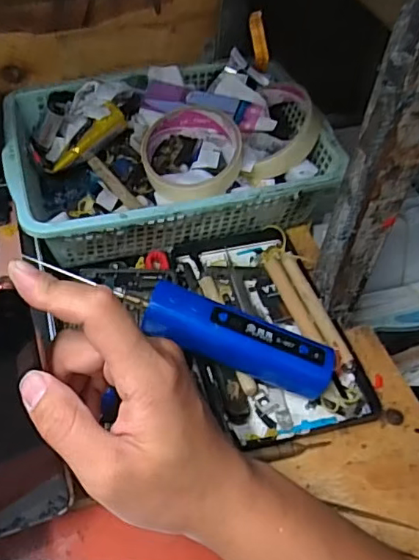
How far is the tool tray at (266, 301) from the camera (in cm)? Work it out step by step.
Edge pixels: (251, 232), (300, 437)
Real size ~ 16.2 cm
Apparent size = sqrt((300 - 251)**2 + (437 - 232)**2) = 211 px
Focal length ~ 560 px
Depth = focal length * real size / apparent size = 560 * 16.2 / 211 = 43.0 cm
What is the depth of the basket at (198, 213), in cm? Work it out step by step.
Edge pixels: (7, 187), (332, 129)
Real size ~ 29.4 cm
Apparent size = sqrt((332 - 7)**2 + (187 - 129)**2) = 330 px
Depth = focal length * real size / apparent size = 560 * 29.4 / 330 = 49.9 cm
